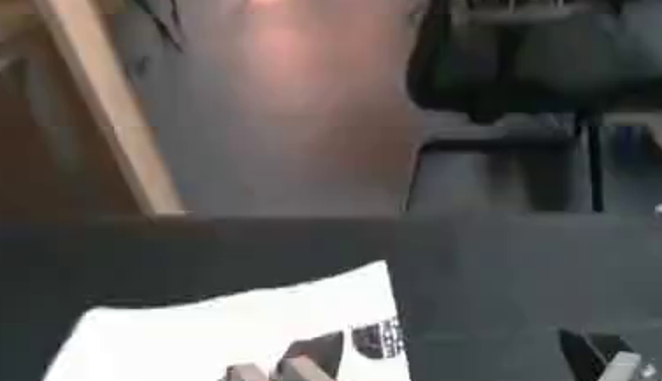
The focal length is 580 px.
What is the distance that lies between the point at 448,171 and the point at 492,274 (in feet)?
4.788

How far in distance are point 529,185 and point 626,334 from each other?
1414 millimetres

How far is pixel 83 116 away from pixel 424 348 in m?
0.978

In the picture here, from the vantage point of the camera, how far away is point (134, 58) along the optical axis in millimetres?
3245

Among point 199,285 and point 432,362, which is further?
point 199,285

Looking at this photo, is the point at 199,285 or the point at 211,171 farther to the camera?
the point at 211,171

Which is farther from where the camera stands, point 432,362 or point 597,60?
point 597,60

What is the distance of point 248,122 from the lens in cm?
250.0

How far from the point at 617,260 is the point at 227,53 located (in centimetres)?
306.2

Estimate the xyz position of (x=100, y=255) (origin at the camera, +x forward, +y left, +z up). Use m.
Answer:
(0.414, 0.152, -0.044)

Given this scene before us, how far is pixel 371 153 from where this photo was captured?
210.1 centimetres

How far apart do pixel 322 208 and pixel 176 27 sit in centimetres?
221.4

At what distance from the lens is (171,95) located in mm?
2833

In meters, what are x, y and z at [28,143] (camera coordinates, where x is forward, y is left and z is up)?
(1.264, 0.598, 0.094)

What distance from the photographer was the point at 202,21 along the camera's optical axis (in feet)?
12.064

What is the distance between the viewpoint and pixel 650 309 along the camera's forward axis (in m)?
0.286

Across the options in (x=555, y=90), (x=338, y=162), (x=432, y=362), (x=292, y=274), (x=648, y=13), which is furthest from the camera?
(x=648, y=13)

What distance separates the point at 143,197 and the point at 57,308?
703 millimetres

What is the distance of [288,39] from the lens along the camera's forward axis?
10.688 ft

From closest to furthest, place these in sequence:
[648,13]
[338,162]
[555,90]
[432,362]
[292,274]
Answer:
[432,362]
[292,274]
[555,90]
[338,162]
[648,13]

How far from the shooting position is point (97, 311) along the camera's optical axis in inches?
14.41

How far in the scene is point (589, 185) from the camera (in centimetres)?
155.8

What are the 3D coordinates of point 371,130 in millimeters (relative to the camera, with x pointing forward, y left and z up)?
(2244, -164, 231)
